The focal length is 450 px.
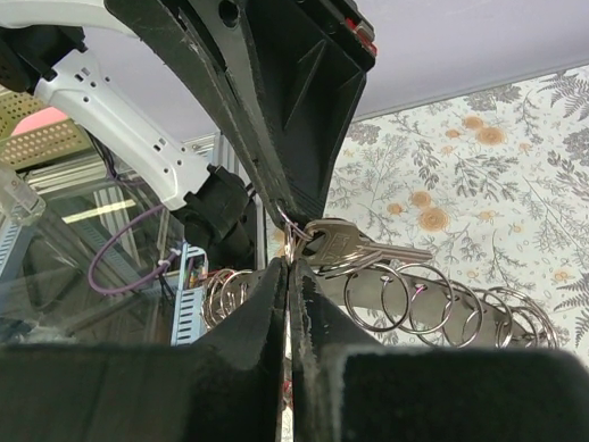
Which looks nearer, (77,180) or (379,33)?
(379,33)

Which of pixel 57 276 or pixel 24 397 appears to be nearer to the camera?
pixel 24 397

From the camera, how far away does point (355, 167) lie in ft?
2.295

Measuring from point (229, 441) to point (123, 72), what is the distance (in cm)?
81.2

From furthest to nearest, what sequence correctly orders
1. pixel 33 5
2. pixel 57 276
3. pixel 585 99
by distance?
pixel 57 276
pixel 585 99
pixel 33 5

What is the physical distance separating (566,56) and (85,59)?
786 millimetres

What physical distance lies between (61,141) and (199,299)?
535 mm

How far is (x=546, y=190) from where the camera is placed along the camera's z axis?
0.583 m

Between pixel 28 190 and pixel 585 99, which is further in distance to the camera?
pixel 28 190

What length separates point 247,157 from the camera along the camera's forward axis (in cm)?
16.2

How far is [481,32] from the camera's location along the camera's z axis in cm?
73.9

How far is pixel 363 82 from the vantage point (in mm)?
189

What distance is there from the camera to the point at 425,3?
697 mm

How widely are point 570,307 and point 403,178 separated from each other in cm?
27.4

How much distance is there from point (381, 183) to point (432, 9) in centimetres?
30.2

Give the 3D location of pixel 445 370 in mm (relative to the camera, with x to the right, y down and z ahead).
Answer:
(11, 11, 34)

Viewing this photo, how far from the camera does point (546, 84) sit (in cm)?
71.0

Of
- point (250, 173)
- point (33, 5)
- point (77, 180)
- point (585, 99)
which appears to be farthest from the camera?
point (77, 180)

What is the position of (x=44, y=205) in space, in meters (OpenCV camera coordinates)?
(-0.471, -0.030, 0.832)

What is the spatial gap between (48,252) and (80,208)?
100mm

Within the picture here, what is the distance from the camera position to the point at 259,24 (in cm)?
17.2

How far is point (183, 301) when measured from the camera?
0.616 m

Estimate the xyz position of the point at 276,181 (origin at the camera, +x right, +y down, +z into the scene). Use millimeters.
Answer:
(-6, -14, 156)
